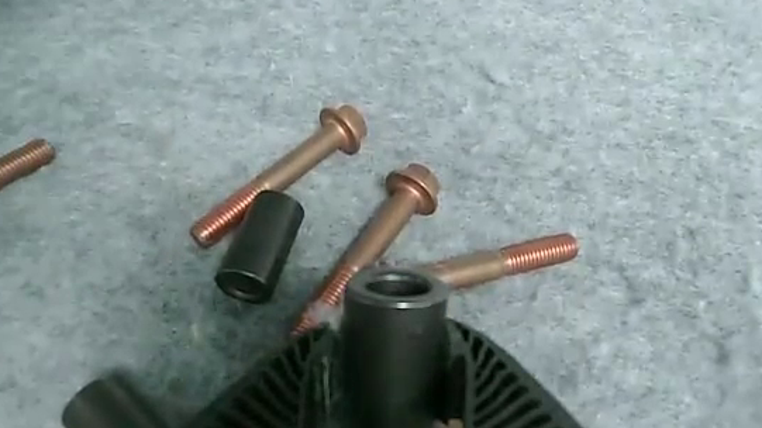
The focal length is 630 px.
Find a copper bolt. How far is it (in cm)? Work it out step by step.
Pixel: (344, 130)
Edge pixels: (193, 225), (361, 116)
Span in the image = √((361 - 193)² + (225 - 116)²) = 200 px
Actual span ≈ 7.1 cm
Depth = focal length · actual span / span in the image = 630 · 7.1 / 200 = 22.4 cm
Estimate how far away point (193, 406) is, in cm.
17.7
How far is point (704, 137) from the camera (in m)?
0.27
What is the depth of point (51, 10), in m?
0.29
